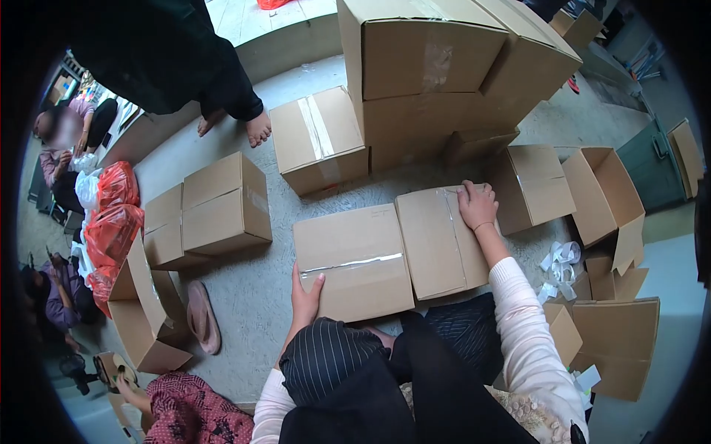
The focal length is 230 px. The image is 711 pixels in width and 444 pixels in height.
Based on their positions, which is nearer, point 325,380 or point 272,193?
point 325,380

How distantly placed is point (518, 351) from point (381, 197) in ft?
1.792

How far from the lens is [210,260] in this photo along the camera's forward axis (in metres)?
0.636

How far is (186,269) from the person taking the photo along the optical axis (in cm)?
64.2

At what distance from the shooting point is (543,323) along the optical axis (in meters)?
0.250

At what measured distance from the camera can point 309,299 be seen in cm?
44.1

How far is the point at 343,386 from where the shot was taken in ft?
0.698

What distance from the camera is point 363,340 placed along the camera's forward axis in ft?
0.905

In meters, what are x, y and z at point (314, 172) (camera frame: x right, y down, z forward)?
(-0.133, -0.149, 0.557)

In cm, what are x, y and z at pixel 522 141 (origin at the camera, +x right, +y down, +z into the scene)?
(62.4, -35.9, 71.0)

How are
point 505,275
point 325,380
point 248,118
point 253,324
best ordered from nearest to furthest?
point 325,380 → point 505,275 → point 253,324 → point 248,118

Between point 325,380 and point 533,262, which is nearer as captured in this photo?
point 325,380

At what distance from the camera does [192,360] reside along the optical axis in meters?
0.581

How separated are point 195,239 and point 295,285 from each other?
13.21 inches

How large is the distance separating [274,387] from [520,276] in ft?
1.618

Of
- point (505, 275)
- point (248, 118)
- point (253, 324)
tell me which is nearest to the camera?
point (505, 275)

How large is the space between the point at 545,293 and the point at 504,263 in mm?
435

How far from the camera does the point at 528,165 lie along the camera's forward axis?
499mm

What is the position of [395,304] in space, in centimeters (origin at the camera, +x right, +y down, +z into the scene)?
(5.7, 15.3, 45.1)

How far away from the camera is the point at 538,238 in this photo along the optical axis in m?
0.643

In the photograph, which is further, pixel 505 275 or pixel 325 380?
pixel 505 275

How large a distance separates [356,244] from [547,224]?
72.1 centimetres

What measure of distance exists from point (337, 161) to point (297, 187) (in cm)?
14.1
